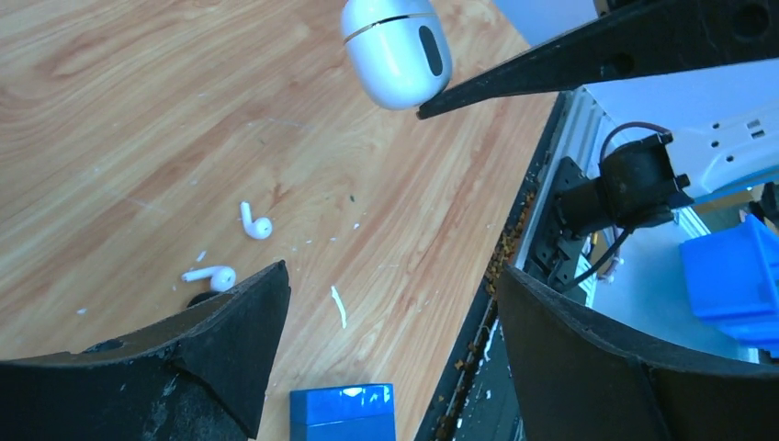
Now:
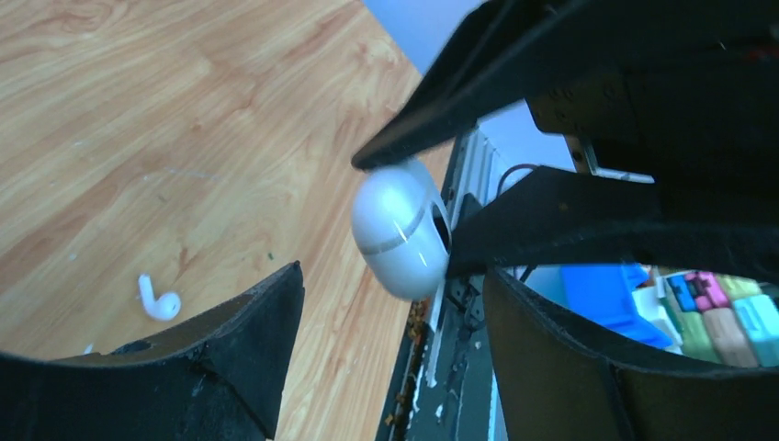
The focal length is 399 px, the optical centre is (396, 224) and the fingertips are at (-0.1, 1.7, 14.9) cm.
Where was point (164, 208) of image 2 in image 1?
[264, 149]
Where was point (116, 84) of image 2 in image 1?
[231, 47]
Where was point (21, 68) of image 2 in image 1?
[165, 36]
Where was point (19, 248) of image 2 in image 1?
[158, 173]
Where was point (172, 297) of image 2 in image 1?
[265, 222]
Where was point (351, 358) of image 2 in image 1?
[423, 299]
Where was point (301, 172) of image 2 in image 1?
[386, 126]
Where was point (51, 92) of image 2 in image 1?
[185, 54]
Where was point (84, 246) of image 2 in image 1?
[203, 175]
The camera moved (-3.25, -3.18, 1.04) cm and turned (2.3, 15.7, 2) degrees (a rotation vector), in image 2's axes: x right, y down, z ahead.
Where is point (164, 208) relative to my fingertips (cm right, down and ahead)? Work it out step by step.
Same point in image 1: (264, 149)
Lens distortion: small
Corrected for the turn = (264, 149) rotated by (-2.3, -15.7, -2) degrees = (126, 163)
Parallax in y = 163 - 208 = -45 px
Pixels from centre = 163 - 224 = -61 px
Depth = (focal length * move down - pixels from centre * move ahead) / parallax = (399 * (-3.18) - (-61) * 1.04) / (-45) = (-1268.82 - (-63.44)) / (-45) = -1205.38 / (-45) = 26.8 cm
Right of the camera ≈ -15.7 cm
Down from the camera ≈ -1.1 cm
From the fingertips = (right, down, depth) - fingertips = (-15.7, -1.1, 26.8) - (-0.1, 1.7, 14.9) = (-15.6, -2.8, 11.9) cm
Between the fingers? no
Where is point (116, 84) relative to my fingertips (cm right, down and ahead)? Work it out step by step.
Same point in image 1: (231, 47)
Lens distortion: small
Corrected for the turn = (231, 47) rotated by (-2.3, -15.7, -2) degrees = (80, 46)
Parallax in y = 46 - 84 = -38 px
Pixels from centre = 46 - 224 = -178 px
Depth = (focal length * move down - pixels from centre * move ahead) / parallax = (399 * (-3.18) - (-178) * 1.04) / (-38) = (-1268.82 - (-185.12)) / (-38) = -1083.7 / (-38) = 28.5 cm
Right of the camera ≈ -20.4 cm
Down from the camera ≈ -10.1 cm
From the fingertips = (right, down, depth) - fingertips = (-20.4, -10.1, 28.5) - (-0.1, 1.7, 14.9) = (-20.3, -11.8, 13.6) cm
Between the fingers? no
